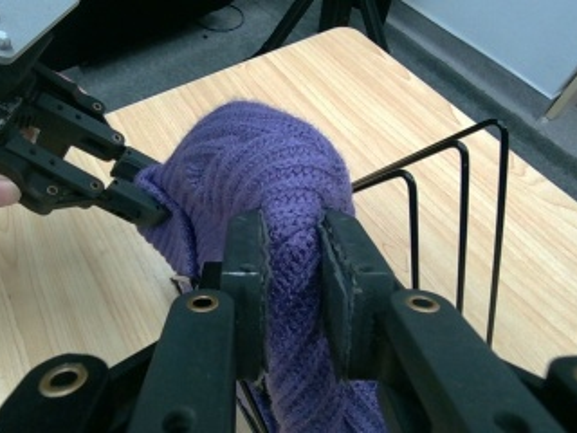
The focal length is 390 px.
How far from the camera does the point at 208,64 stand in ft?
4.63

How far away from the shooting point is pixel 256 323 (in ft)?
0.25

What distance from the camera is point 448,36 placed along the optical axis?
1436 mm

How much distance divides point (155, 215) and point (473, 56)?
1.48 meters

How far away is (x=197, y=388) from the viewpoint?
51mm

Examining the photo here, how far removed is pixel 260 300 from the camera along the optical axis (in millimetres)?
77

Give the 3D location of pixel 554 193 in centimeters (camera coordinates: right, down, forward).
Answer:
(25.3, -2.1, 39.3)

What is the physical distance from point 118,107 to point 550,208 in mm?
1250

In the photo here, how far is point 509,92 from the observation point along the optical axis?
1350 mm

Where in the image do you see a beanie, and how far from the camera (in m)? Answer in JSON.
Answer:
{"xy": [291, 271], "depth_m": 0.096}

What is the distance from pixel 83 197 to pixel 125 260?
5.45 inches

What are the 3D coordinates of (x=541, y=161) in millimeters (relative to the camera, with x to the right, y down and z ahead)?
(748, -163, 1221)

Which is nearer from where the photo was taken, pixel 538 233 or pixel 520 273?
pixel 520 273

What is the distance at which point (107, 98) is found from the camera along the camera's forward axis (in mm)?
1283

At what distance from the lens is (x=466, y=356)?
0.06 m

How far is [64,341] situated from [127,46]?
1435 millimetres

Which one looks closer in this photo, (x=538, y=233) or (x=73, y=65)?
(x=538, y=233)

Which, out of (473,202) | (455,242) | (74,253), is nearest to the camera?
(74,253)
